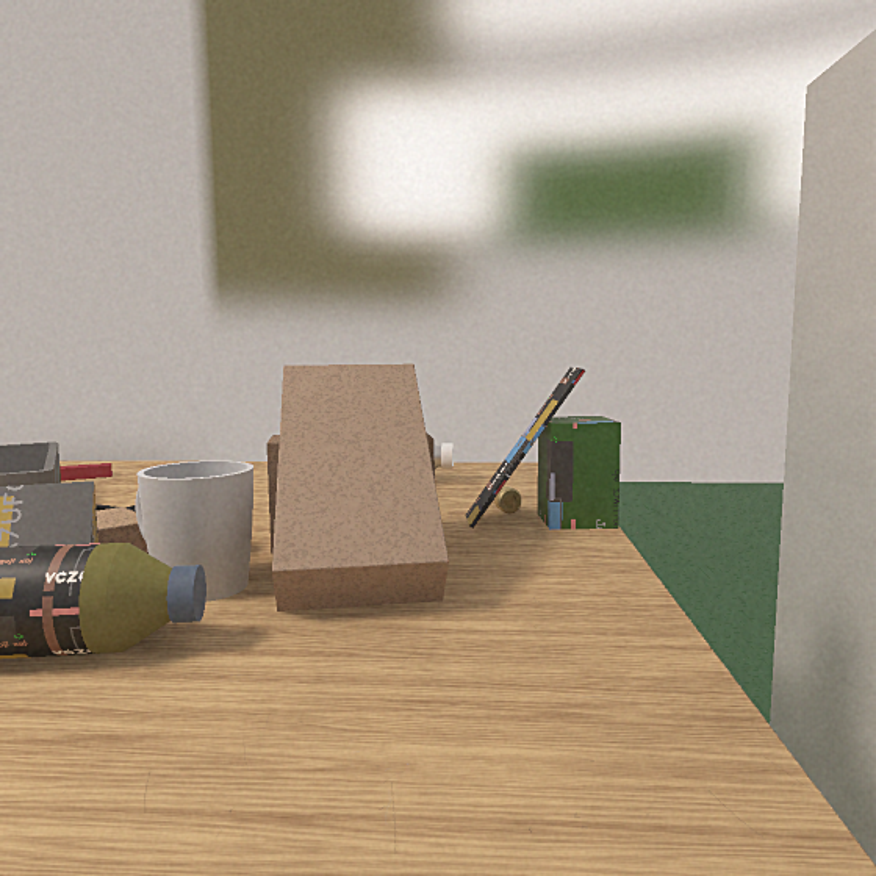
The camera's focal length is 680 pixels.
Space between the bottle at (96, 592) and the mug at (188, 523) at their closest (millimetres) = 34 millimeters
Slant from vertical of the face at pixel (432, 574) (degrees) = 35°
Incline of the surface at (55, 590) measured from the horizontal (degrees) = 62°
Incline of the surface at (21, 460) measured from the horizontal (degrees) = 90°
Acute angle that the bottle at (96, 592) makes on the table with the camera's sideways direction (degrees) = 6°
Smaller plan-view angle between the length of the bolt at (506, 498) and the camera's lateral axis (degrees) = 74°
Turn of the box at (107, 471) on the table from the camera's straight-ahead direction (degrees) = 65°
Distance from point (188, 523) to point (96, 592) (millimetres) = 88 millimeters
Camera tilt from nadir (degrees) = 83°
